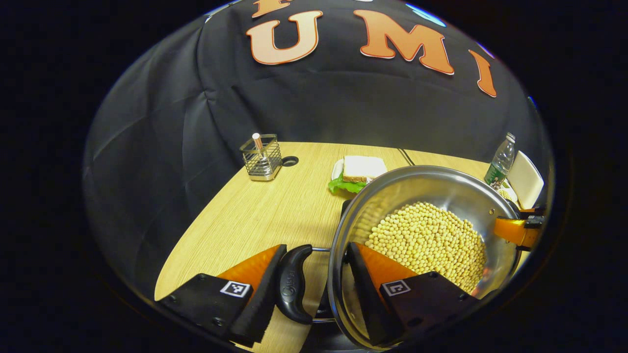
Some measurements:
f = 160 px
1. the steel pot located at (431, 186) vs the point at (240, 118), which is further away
the point at (240, 118)
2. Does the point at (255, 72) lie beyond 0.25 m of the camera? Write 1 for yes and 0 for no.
1
